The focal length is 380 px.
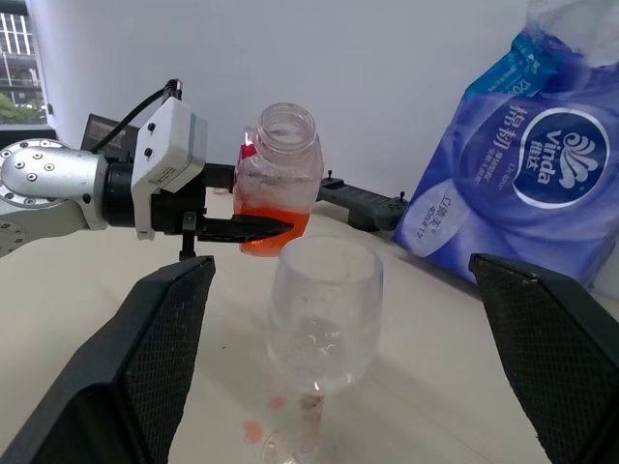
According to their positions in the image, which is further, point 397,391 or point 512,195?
point 512,195

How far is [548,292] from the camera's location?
73mm

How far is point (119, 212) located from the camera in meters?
0.272

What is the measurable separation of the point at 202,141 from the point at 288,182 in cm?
6.6

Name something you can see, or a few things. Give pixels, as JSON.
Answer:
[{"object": "small clear plastic bottle", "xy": [278, 178]}]

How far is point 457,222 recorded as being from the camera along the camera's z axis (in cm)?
52.4

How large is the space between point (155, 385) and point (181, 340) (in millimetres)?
12

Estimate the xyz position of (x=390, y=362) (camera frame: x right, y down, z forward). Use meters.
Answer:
(0.089, 0.134, 0.391)

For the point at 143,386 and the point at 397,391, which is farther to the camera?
the point at 397,391

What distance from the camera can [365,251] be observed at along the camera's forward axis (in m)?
0.233

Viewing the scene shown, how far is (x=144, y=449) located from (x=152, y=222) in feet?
0.756

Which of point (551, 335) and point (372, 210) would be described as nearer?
point (551, 335)

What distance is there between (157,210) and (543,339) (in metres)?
0.249

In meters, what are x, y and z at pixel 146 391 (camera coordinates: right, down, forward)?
(-0.026, 0.027, 0.064)

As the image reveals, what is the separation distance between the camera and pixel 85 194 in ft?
0.851

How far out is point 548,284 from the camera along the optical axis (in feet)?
0.244

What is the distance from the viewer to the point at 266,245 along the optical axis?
322 millimetres

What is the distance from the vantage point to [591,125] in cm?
45.3
